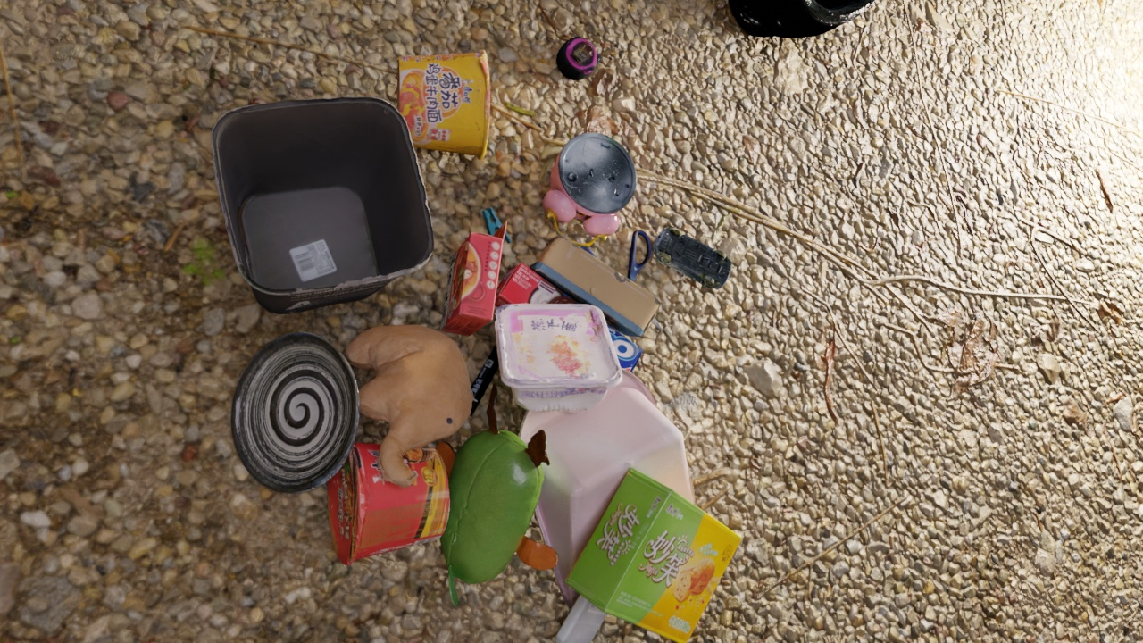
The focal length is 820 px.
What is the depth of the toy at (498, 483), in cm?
95.0
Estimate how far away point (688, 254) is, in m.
1.169
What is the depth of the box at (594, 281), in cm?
108.3
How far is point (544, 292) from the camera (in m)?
1.056
